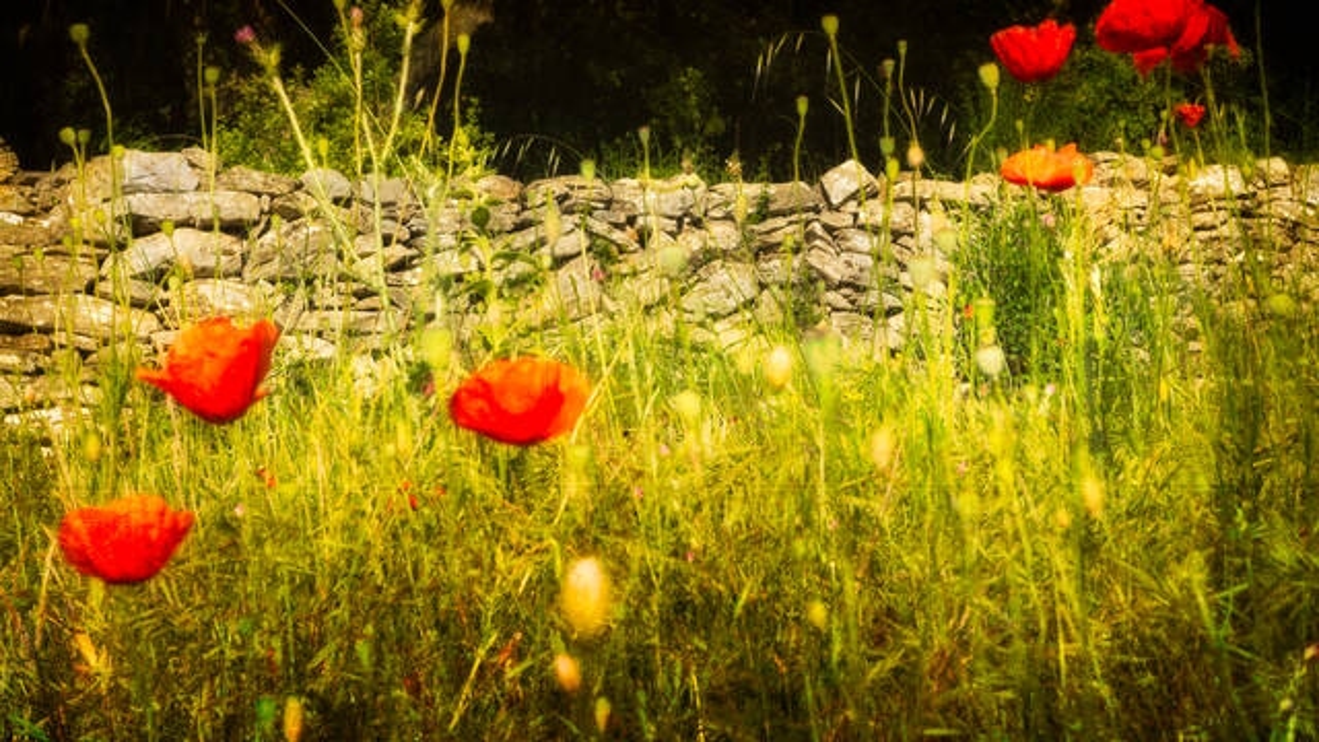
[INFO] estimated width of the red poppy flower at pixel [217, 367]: 2.8 inches
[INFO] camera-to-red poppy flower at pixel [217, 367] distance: 28.8 inches
